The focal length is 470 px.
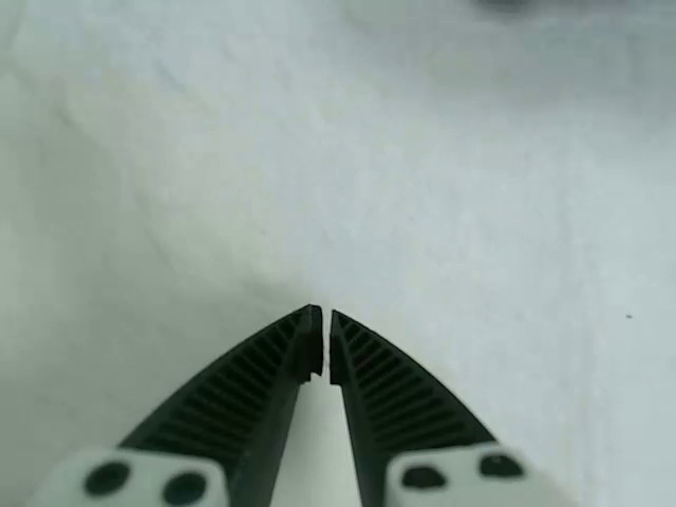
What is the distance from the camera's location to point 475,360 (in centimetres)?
14.2

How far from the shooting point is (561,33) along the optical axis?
157mm

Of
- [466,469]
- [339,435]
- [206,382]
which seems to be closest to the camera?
[466,469]

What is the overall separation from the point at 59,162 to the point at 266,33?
0.077 meters

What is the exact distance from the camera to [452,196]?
0.489 feet

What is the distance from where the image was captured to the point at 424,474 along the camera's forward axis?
0.252ft

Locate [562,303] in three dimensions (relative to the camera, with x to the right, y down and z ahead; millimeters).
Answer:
(65, 15, 145)

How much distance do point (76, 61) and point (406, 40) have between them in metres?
0.106

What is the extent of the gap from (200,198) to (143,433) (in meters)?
0.079

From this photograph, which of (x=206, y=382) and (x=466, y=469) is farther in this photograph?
(x=206, y=382)

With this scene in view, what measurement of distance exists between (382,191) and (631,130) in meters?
0.082

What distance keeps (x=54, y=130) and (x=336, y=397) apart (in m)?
0.120

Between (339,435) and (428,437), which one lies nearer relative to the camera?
(428,437)

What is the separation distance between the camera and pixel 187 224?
0.146 meters

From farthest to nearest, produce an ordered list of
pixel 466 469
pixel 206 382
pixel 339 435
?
pixel 339 435 > pixel 206 382 > pixel 466 469

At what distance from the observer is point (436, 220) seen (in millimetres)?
148

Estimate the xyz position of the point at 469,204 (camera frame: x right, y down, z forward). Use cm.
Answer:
(3.8, -1.5, 14.9)

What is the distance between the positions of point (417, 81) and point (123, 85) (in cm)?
9.4

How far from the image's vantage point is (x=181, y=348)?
0.461 feet

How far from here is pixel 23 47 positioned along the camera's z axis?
15.3 centimetres

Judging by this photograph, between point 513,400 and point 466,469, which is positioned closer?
point 466,469

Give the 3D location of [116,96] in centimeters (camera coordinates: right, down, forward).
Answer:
(-7.3, -5.0, 15.1)

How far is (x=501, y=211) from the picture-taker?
14.9 cm
